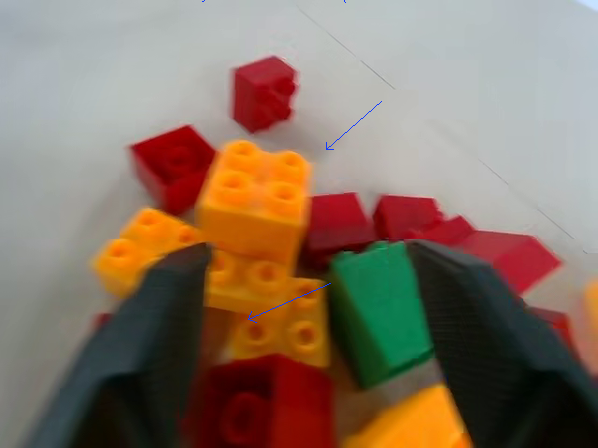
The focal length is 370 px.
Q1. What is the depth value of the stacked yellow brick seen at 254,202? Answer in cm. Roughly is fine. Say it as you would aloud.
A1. Eleven centimetres.

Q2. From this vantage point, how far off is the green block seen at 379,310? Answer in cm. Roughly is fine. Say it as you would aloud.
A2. Twelve centimetres.

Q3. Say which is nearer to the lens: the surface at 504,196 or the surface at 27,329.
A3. The surface at 27,329.

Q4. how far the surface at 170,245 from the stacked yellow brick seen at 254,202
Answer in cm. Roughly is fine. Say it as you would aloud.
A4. Four centimetres.

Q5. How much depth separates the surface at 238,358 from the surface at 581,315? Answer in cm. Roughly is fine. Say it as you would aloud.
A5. Five centimetres.

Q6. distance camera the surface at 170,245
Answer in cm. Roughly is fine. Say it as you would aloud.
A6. Thirteen centimetres.

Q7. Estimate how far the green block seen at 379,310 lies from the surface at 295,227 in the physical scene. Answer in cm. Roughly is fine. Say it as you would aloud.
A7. Four centimetres.

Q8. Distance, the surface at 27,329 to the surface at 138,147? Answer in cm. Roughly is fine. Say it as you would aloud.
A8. Eight centimetres.

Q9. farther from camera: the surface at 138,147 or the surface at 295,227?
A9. The surface at 138,147.

